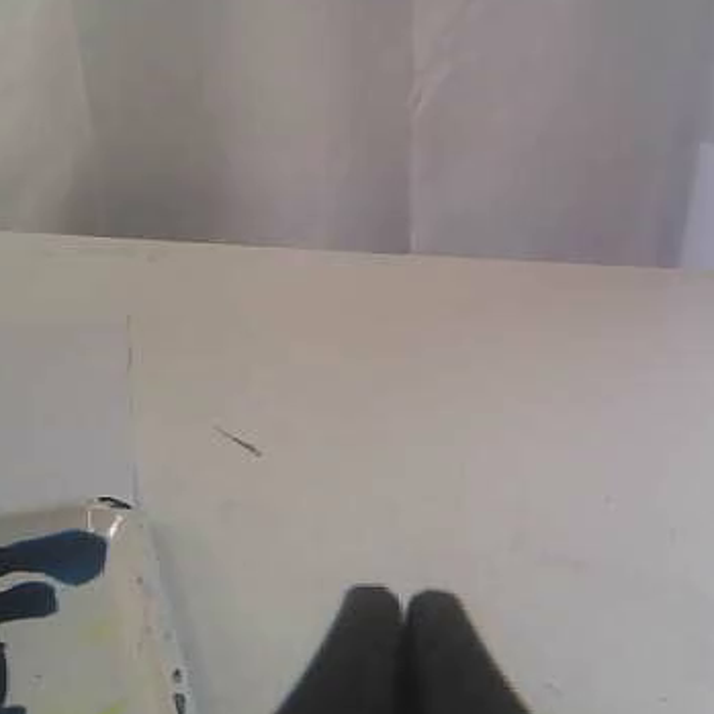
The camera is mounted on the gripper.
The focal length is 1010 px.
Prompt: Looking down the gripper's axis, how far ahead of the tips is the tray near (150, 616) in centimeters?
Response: Roughly 23.3 centimetres.

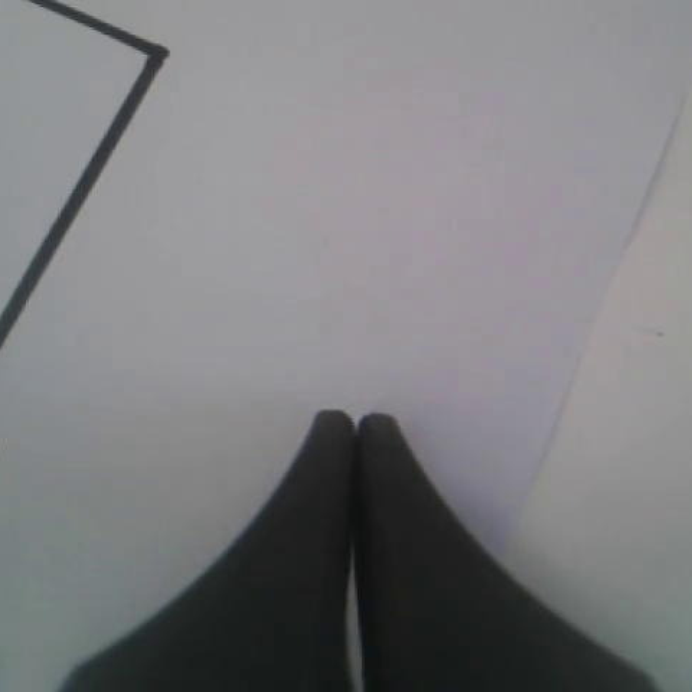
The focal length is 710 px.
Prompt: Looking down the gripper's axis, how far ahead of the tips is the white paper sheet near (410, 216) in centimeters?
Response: Roughly 3.9 centimetres.

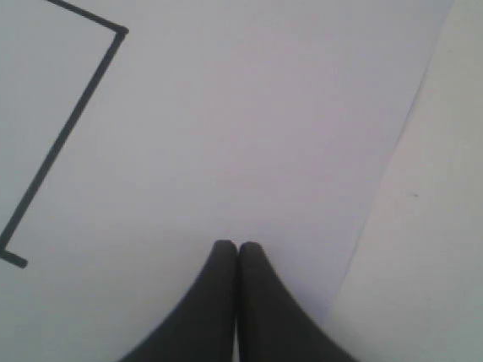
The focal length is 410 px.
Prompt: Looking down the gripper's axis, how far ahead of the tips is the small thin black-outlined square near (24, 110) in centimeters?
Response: Roughly 4.0 centimetres.

